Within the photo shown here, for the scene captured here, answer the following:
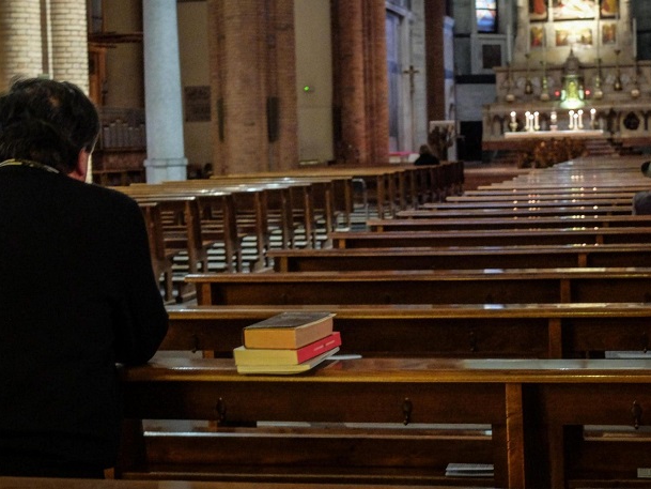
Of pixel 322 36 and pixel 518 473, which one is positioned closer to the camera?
pixel 518 473

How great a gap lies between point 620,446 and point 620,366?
0.40 metres

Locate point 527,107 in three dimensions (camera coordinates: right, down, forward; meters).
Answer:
(5.72, -3.88, 35.45)

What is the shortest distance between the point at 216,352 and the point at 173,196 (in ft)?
22.8

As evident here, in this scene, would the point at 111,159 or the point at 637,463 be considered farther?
the point at 111,159

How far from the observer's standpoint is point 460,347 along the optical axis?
4047 mm

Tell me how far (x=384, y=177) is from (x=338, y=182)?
199 centimetres

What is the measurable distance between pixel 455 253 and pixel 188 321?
7.24 ft

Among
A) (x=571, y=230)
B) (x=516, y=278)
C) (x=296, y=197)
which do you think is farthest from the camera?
(x=296, y=197)

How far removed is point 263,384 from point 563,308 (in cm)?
129

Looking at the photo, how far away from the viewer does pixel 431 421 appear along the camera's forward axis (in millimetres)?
2859

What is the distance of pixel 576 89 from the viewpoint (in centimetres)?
3612

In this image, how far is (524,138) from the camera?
28691 mm

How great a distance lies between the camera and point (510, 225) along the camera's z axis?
27.6ft

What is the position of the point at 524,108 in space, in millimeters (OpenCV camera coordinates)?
(5612, -3832, 35322)

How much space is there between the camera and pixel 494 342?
13.4ft

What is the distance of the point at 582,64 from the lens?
123 ft

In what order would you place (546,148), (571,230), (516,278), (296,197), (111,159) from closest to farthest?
(516,278)
(571,230)
(296,197)
(111,159)
(546,148)

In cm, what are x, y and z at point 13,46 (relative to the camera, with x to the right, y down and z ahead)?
(-329, -208, 1323)

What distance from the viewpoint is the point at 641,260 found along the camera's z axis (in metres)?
6.20

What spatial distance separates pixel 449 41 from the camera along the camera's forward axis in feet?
130

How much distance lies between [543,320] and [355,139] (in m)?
24.2

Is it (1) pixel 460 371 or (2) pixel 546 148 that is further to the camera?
(2) pixel 546 148
